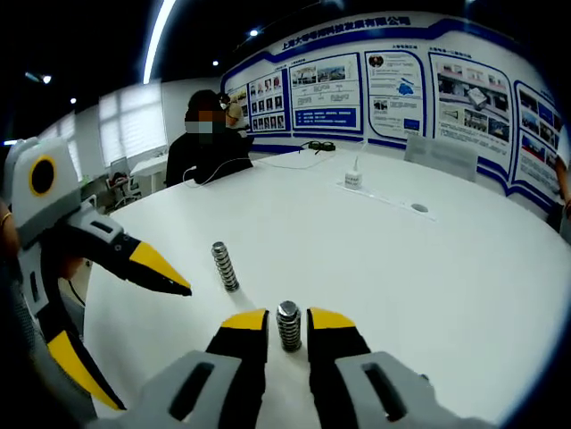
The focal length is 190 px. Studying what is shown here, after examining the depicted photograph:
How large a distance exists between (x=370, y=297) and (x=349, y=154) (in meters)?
0.853

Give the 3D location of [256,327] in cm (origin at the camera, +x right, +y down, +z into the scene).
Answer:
(-1.5, 4.9, 7.6)

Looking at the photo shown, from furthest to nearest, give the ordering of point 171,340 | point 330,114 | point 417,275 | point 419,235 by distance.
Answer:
point 330,114 → point 419,235 → point 417,275 → point 171,340

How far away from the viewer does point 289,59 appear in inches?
82.64

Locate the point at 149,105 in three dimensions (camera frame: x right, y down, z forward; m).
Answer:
(-3.138, -2.605, 2.718)

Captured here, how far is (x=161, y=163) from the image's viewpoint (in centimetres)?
152.3

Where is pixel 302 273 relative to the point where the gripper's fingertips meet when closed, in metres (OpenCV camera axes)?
(0.012, -0.002, 0.083)

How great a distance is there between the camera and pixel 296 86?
2282 millimetres

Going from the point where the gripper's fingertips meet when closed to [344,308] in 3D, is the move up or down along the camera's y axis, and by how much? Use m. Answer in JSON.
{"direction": "down", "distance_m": 0.022}

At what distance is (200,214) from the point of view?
36.2cm

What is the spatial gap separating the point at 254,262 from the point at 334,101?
247.1cm

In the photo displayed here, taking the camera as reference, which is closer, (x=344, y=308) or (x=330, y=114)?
(x=344, y=308)

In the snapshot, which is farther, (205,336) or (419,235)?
(419,235)

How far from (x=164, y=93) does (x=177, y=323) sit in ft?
16.081

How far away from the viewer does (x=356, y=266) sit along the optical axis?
0.684ft

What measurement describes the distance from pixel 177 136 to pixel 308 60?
328.8 cm

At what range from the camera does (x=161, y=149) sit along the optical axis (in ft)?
10.940

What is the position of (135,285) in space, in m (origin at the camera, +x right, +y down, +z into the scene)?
(-0.211, 0.088, 0.181)

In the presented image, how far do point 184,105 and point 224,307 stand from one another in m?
4.847

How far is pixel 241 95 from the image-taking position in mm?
3252

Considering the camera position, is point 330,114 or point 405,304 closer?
point 405,304

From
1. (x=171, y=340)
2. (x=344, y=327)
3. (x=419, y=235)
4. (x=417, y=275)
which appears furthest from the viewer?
(x=419, y=235)

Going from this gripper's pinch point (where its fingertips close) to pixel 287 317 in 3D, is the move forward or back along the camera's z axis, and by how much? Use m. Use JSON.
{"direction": "back", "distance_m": 0.025}

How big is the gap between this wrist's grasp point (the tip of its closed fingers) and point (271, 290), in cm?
6.7

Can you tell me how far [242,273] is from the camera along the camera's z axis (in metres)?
0.210

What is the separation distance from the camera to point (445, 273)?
0.171 m

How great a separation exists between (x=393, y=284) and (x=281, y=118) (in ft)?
10.427
